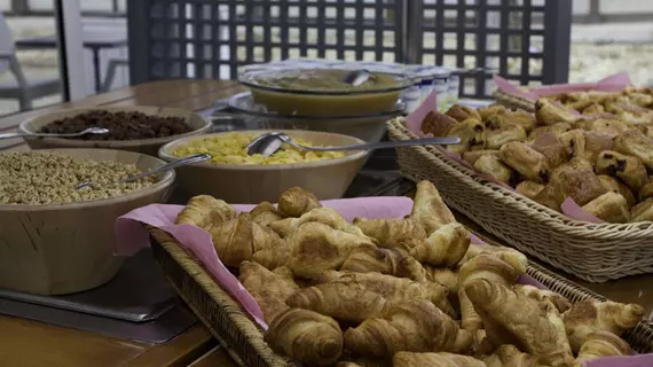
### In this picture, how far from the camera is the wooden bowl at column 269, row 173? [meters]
1.561m

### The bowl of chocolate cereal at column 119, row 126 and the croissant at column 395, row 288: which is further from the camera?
the bowl of chocolate cereal

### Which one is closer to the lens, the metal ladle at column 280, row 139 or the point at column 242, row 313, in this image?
the point at column 242, row 313

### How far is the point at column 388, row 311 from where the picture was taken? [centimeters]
121.6cm

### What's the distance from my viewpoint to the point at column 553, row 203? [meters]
1.545m

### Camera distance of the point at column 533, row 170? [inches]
63.0in

